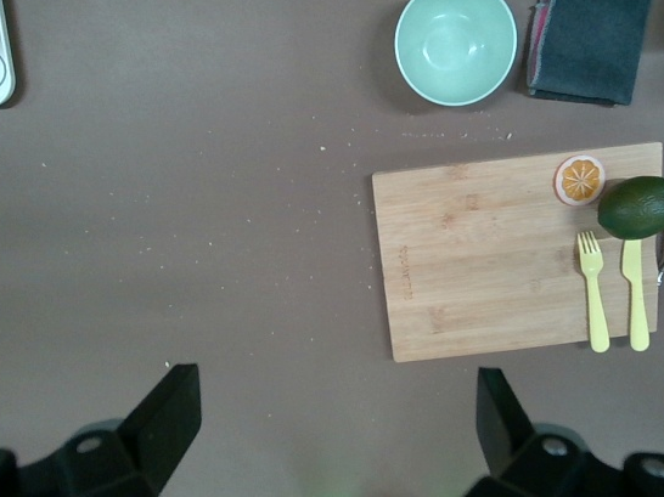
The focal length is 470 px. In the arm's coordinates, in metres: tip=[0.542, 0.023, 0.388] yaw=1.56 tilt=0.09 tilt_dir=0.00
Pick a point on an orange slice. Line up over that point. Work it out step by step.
Orange slice: pixel (580, 178)
Going straight down, the gripper lands at: (360, 190)
Gap right in the image: about 0.248 m
Gap up in the image: about 0.013 m
Image right, in the arm's axes = (cos(yaw), sin(yaw)) = (cos(1.56), sin(1.56)) = (0.011, 1.000)
Image up, in the arm's axes = (-sin(yaw), cos(yaw)) = (-1.000, 0.011)
Move = gap right * image right + gap up * image up = 0.248 * (0.011, 1.000) + 0.013 * (-1.000, 0.011) = (-0.010, 0.248) m
New position = tip + move = (0.542, 0.023) + (-0.010, 0.248) = (0.532, 0.271) m
Distance to move = sqrt((-0.010)^2 + 0.248^2) = 0.248 m
Lined up already (within 0.02 m)? 0.248 >= 0.02, so no
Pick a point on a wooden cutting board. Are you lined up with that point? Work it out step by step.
Wooden cutting board: pixel (477, 236)
Going straight down, the gripper lands at: (360, 190)
Gap right in the image: about 0.134 m
Gap up in the image: about -0.055 m
Image right, in the arm's axes = (cos(yaw), sin(yaw)) = (cos(1.56), sin(1.56)) = (0.011, 1.000)
Image up, in the arm's axes = (-sin(yaw), cos(yaw)) = (-1.000, 0.011)
Move = gap right * image right + gap up * image up = 0.134 * (0.011, 1.000) + (-0.055) * (-1.000, 0.011) = (0.056, 0.133) m
New position = tip + move = (0.542, 0.023) + (0.056, 0.133) = (0.598, 0.156) m
Distance to move = sqrt(0.056^2 + 0.133^2) = 0.144 m
Lined up (within 0.02 m)? 0.144 >= 0.02, so no
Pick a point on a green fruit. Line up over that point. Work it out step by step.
Green fruit: pixel (640, 205)
Going straight down, the gripper lands at: (360, 190)
Gap right in the image: about 0.288 m
Gap up in the image: about -0.009 m
Image right, in the arm's axes = (cos(yaw), sin(yaw)) = (cos(1.56), sin(1.56)) = (0.011, 1.000)
Image up, in the arm's axes = (-sin(yaw), cos(yaw)) = (-1.000, 0.011)
Move = gap right * image right + gap up * image up = 0.288 * (0.011, 1.000) + (-0.009) * (-1.000, 0.011) = (0.012, 0.288) m
New position = tip + move = (0.542, 0.023) + (0.012, 0.288) = (0.554, 0.311) m
Distance to move = sqrt(0.012^2 + 0.288^2) = 0.288 m
Lined up already (within 0.02 m)? 0.288 >= 0.02, so no
